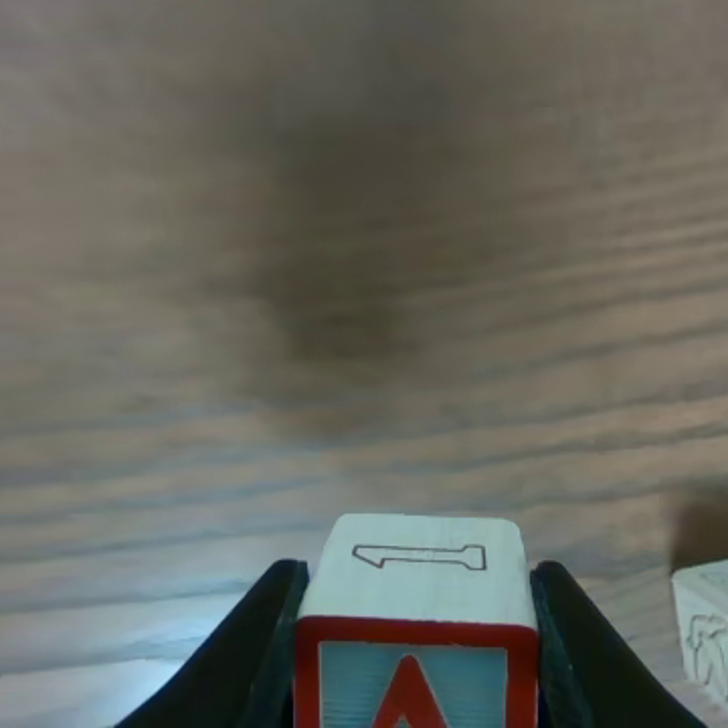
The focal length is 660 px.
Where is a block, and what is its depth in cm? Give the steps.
Pixel: (415, 617)
Endpoints: (298, 620), (534, 620)
Size in the image = 534 − 298 = 236 px
Actual size ≈ 2.8 cm
Depth = focal length × actual size ÷ size in the image = 660 × 2.8 ÷ 236 = 7.8 cm
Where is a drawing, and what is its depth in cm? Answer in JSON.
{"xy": [466, 557], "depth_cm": 9.1}
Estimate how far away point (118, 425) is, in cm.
17.0
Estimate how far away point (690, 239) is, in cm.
18.5
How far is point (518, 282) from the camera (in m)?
0.180
